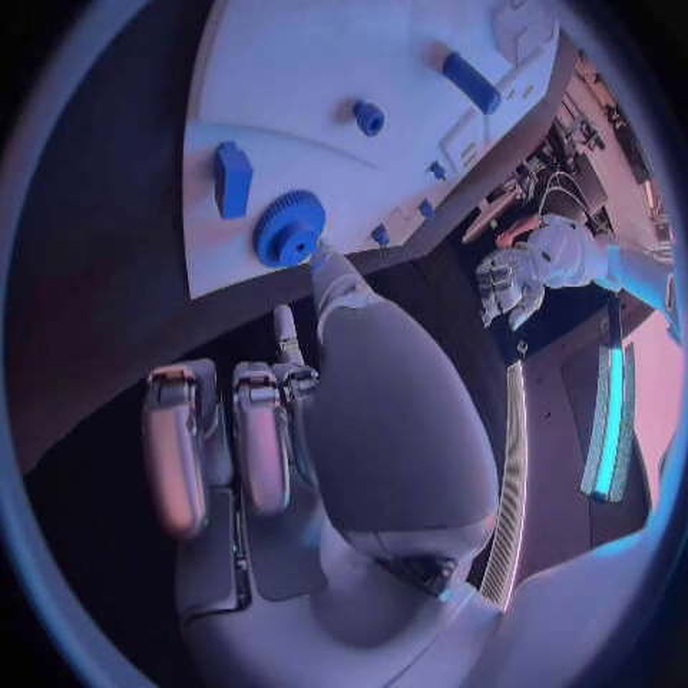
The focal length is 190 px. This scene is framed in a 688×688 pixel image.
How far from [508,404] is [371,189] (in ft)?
9.240

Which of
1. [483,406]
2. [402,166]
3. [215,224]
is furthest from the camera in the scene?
[483,406]

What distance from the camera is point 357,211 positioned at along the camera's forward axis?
186mm

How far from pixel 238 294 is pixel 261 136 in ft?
0.465

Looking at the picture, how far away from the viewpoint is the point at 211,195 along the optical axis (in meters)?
0.080

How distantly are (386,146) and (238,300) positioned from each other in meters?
0.187

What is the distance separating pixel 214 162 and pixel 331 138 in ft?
0.222

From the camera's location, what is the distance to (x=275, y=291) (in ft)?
0.782

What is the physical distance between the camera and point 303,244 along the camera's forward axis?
0.145 meters

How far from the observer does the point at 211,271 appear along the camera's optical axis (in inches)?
4.93

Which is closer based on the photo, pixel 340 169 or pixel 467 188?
pixel 340 169

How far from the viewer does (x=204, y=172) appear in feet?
0.219

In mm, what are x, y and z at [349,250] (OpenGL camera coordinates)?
(15, 104, -255)

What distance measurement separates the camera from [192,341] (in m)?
0.185

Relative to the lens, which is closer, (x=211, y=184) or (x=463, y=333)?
(x=211, y=184)

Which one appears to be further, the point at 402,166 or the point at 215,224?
the point at 402,166

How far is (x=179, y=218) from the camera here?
0.269 feet

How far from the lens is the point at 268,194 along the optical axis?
10.3 cm

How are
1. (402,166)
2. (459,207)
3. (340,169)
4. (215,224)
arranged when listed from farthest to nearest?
(459,207)
(402,166)
(340,169)
(215,224)

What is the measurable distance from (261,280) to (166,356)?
12.9 cm

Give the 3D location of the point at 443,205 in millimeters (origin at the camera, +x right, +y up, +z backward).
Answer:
(221, 232, -330)

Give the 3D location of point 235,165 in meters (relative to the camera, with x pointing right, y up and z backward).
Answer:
(-0.043, 0.060, -0.061)

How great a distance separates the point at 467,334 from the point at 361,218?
6.311ft
